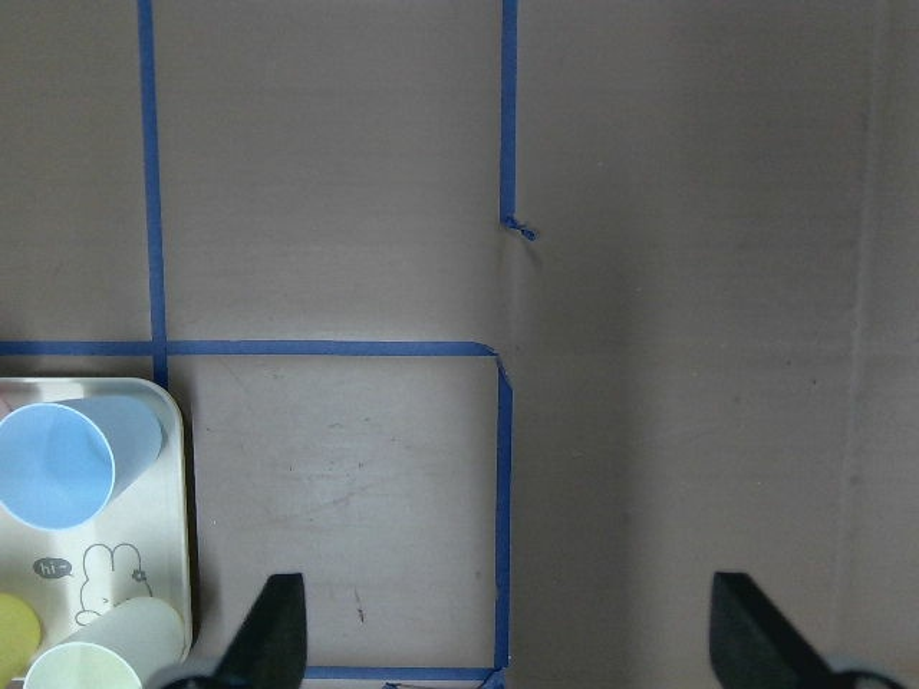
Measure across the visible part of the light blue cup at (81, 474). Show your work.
Physical span ~ 7.5 cm
Edges: (73, 399), (87, 520)
Apparent span = sqrt((87 - 73)**2 + (520 - 399)**2) = 122 px
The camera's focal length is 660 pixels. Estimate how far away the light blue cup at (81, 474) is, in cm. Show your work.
Distance from the camera = focal length * physical span / apparent span = 660 * 7.5 / 122 = 40.6 cm
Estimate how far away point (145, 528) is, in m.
0.472
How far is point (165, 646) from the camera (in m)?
0.447
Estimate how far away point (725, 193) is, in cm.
44.0
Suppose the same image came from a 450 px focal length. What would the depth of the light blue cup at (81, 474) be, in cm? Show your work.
Distance from the camera = focal length * physical span / apparent span = 450 * 7.5 / 122 = 27.7 cm
